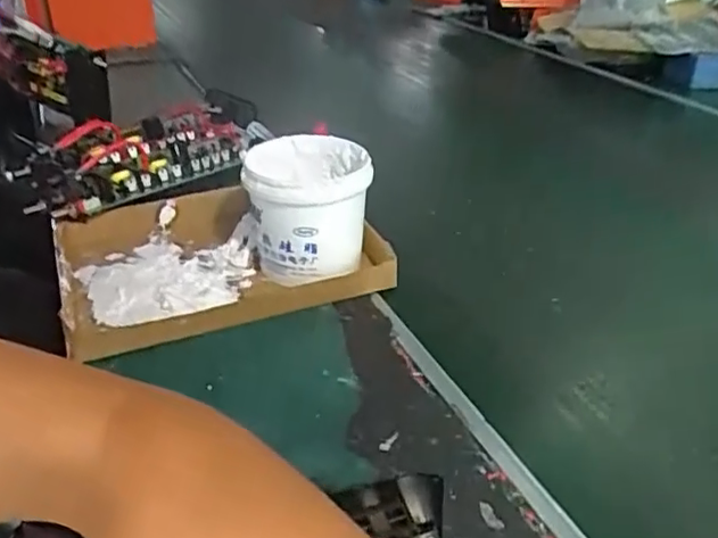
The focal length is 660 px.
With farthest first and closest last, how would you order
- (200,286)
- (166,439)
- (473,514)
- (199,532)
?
1. (200,286)
2. (473,514)
3. (166,439)
4. (199,532)

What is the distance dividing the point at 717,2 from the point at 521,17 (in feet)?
1.506

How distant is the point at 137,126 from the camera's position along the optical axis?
2.994 feet

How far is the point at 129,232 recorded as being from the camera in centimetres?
76.2

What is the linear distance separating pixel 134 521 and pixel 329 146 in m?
0.463

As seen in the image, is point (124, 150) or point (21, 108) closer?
point (124, 150)

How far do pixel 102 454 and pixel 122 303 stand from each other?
35.8 centimetres

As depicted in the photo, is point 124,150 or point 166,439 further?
point 124,150

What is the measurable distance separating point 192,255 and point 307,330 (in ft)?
0.586

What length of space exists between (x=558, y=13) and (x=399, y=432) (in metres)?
1.453

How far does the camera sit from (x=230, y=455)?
31.2cm

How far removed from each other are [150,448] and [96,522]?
0.039m

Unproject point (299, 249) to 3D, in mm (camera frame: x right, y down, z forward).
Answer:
(-57, -19, 631)

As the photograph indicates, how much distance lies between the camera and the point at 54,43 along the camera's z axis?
97.6 centimetres

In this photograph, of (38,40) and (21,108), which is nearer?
(38,40)

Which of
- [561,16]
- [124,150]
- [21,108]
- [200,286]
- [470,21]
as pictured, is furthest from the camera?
[21,108]

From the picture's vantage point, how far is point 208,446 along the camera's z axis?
0.316 meters

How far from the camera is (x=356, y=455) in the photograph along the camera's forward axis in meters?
0.477

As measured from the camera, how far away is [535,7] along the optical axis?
5.437 feet

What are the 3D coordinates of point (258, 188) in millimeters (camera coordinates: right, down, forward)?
(-92, -74, 608)

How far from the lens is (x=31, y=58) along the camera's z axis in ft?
3.256

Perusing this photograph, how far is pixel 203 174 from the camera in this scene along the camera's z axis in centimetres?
78.8

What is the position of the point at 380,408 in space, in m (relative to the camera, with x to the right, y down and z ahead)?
(0.017, 0.109, 0.517)
